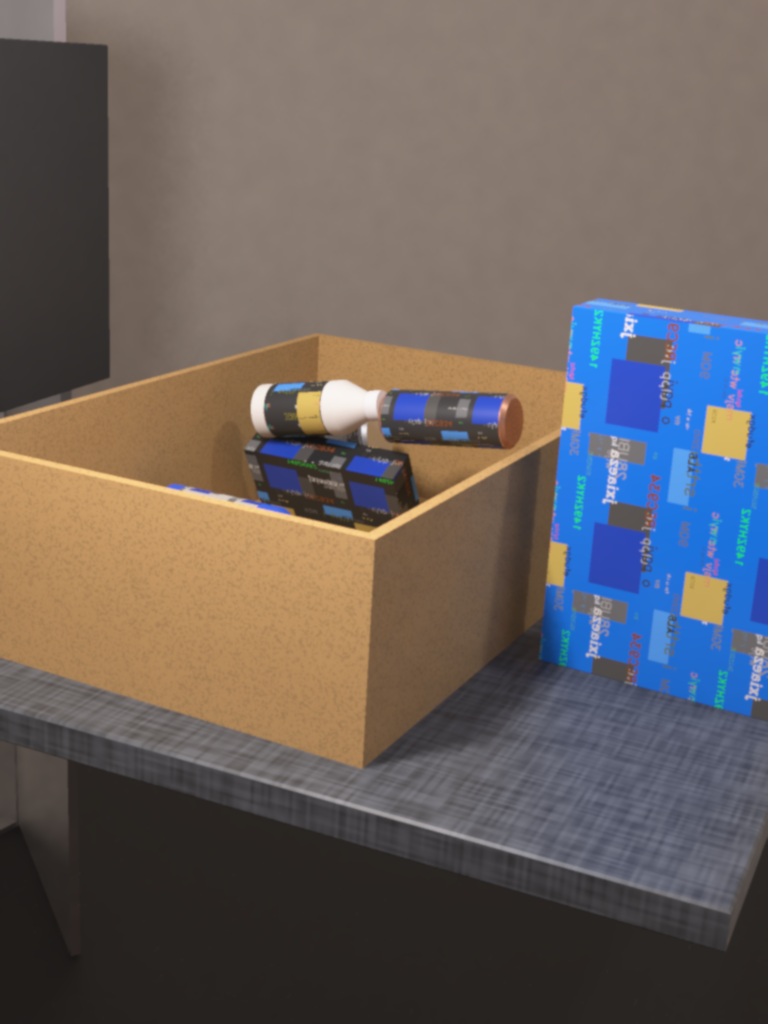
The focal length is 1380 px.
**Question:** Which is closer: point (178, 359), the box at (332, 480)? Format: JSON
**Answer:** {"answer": "box at (332, 480)"}

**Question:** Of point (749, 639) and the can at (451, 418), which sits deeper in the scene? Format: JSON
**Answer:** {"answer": "can at (451, 418)"}

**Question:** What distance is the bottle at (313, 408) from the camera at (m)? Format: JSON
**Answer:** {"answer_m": 1.36}

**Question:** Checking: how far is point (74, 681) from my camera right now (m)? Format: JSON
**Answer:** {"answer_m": 1.08}

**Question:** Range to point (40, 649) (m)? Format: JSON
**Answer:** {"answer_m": 1.09}

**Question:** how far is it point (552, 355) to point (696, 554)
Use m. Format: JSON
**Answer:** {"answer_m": 2.73}

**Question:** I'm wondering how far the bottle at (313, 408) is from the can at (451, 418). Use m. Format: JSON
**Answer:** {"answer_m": 0.15}

